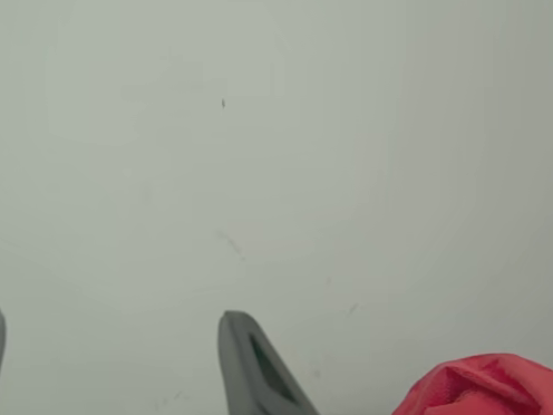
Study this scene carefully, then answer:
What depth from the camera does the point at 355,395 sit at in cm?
74.9

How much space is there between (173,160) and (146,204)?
0.197 feet

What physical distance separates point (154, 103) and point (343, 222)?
26.2cm

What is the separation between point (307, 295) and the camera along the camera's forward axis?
2.316ft

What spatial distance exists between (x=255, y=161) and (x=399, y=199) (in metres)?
0.174

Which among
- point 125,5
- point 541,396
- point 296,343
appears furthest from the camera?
point 296,343

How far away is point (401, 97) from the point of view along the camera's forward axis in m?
0.681

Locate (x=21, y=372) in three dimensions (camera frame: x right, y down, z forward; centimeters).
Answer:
(-32.8, 21.2, 64.4)

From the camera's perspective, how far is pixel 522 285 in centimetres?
75.7

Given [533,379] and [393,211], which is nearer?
[533,379]

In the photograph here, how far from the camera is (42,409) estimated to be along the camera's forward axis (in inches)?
26.02

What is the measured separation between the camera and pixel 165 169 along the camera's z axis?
0.639 meters

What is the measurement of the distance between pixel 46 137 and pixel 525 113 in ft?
1.753

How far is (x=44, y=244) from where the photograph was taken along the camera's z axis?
62.2cm

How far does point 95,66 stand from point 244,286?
0.312m

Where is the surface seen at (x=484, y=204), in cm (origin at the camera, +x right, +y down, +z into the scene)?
(23.1, 0.1, 72.5)

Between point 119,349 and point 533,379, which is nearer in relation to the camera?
point 533,379

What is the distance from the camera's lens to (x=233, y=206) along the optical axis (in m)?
0.665

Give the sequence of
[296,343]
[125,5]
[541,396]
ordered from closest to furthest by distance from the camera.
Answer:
[541,396], [125,5], [296,343]

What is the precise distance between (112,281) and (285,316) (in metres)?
0.224

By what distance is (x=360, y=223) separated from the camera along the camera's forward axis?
0.701m

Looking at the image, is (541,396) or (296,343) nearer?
(541,396)

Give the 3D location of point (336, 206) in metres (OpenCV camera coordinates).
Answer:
(0.065, 0.001, 0.691)
